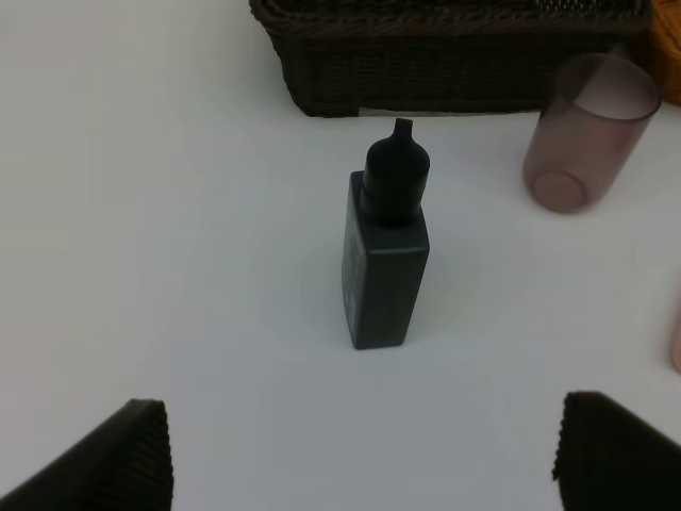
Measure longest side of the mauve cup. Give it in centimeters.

11.6 cm.

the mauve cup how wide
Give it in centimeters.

6.6 cm.

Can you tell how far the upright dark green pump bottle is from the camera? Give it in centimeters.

32.9 cm.

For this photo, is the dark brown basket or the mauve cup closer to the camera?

The mauve cup.

